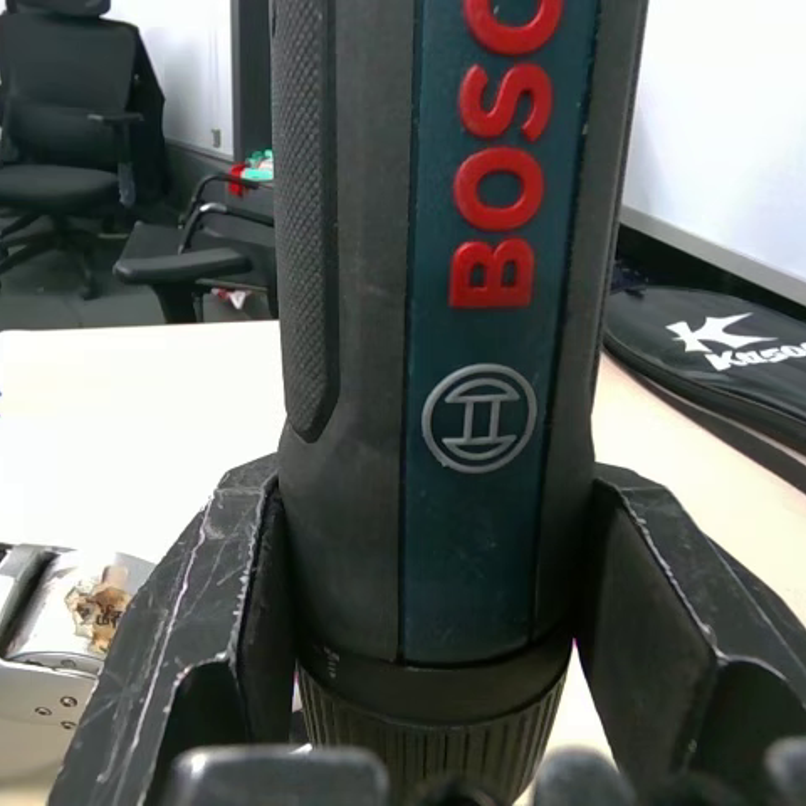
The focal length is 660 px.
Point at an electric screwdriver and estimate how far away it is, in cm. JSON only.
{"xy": [452, 133], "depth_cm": 5.8}
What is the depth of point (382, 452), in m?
0.066
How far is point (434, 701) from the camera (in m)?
0.075
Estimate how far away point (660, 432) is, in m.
0.524
